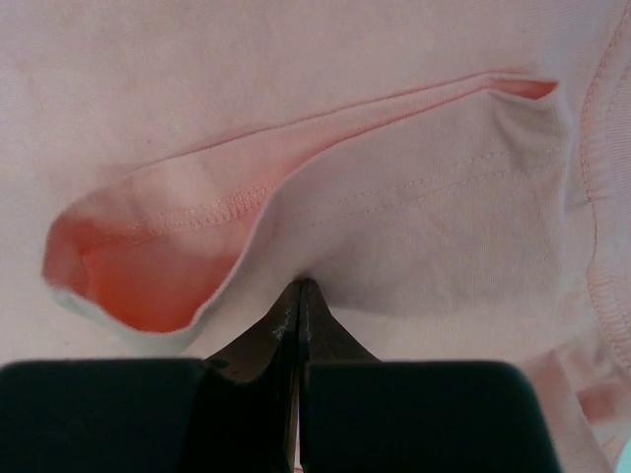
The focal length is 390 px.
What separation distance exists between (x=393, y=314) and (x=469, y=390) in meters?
0.122

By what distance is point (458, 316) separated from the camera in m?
0.151

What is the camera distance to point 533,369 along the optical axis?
0.536ft

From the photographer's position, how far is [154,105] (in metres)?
0.119

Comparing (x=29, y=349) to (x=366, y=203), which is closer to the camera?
(x=366, y=203)

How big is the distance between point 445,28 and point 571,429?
0.579 ft

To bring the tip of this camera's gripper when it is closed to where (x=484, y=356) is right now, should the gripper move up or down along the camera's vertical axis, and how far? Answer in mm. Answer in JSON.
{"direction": "down", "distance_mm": 29}

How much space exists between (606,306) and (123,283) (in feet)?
0.600

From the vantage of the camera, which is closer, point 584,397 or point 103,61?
point 103,61

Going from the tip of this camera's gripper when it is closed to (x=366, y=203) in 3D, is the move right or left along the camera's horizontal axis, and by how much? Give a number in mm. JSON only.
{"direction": "right", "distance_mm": 22}

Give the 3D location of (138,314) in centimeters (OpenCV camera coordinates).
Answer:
(-6.6, 2.8, 14.3)

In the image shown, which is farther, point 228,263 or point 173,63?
point 228,263

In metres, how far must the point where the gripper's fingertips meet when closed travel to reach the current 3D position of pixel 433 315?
0.051

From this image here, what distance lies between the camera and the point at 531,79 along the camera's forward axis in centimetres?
11.5

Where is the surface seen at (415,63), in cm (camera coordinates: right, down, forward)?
(2.9, -5.2, 11.4)

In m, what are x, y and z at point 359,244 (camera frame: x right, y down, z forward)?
(0.015, 0.002, 0.137)

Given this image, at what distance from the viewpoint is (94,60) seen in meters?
0.113

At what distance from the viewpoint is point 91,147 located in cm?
12.4

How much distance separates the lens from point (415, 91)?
11.8cm

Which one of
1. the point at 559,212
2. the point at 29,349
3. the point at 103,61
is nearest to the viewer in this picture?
the point at 103,61

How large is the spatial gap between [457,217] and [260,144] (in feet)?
0.232

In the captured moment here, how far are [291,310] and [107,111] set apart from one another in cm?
8.3

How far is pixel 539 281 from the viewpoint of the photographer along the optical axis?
0.472ft

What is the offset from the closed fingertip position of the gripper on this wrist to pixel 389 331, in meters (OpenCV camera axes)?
(0.034, 0.018, 0.006)

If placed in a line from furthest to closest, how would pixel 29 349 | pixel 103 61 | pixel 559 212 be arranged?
1. pixel 29 349
2. pixel 559 212
3. pixel 103 61

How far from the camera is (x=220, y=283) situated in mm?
142

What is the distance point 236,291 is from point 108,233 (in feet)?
0.160
